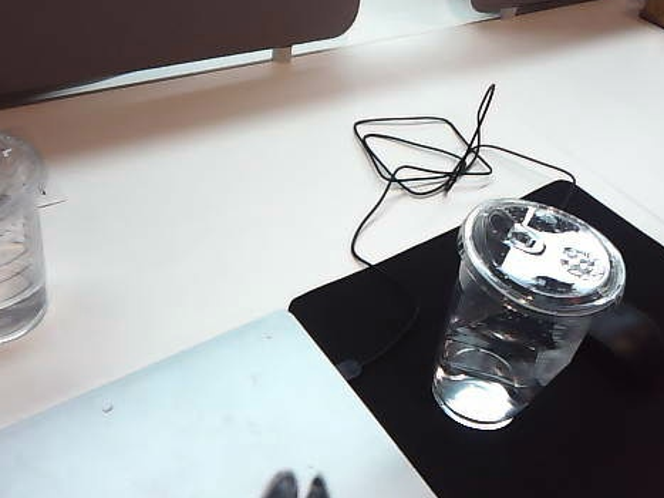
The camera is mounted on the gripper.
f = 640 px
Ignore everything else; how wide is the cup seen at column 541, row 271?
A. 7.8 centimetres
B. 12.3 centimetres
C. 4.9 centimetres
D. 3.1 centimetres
A
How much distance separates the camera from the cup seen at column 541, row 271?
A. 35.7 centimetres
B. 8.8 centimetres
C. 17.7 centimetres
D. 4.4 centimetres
A
